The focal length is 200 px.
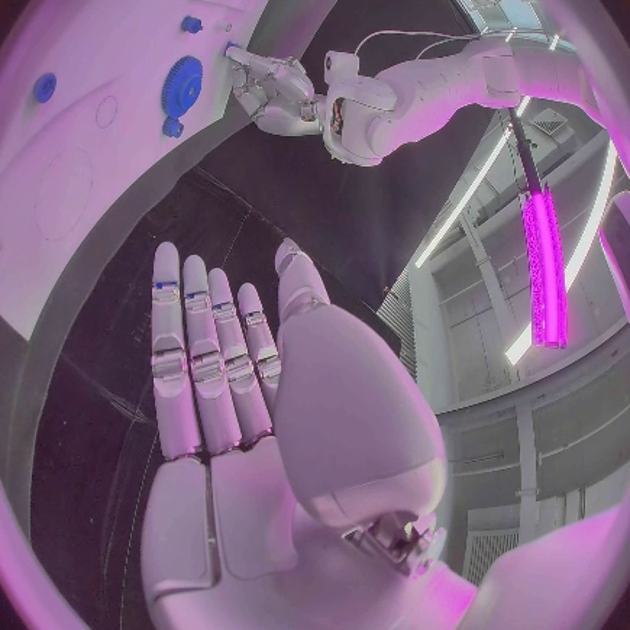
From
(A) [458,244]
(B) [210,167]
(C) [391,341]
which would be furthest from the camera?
(A) [458,244]

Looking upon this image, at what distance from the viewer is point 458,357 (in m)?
2.040

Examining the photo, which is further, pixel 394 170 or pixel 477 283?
pixel 477 283

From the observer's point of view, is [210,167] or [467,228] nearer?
[210,167]

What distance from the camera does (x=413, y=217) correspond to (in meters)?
1.076

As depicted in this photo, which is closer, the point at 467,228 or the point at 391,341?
the point at 391,341

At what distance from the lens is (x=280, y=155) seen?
2.462 feet

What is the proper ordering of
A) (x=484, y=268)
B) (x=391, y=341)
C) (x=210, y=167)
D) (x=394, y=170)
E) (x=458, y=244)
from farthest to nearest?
(x=458, y=244) → (x=484, y=268) → (x=391, y=341) → (x=394, y=170) → (x=210, y=167)

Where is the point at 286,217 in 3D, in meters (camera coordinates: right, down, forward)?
(-0.140, -0.380, 0.902)

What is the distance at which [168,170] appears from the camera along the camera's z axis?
0.210 metres

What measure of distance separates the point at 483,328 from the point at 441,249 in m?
1.072

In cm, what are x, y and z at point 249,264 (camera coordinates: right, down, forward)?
(-27.3, -17.1, 78.2)

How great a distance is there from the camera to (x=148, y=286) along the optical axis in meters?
0.522

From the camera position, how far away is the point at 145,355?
19.94 inches

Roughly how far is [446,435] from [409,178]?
1.852 meters

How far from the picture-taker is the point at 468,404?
4.634 feet

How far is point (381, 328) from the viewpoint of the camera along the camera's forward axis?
1.077 meters

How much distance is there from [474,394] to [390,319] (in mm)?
1495

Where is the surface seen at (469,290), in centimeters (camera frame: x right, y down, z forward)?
(209.4, -27.0, 214.4)

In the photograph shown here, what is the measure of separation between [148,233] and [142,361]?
0.356 m

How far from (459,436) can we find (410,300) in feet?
4.655

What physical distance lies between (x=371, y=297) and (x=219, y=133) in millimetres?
1182

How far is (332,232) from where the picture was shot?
3.312ft
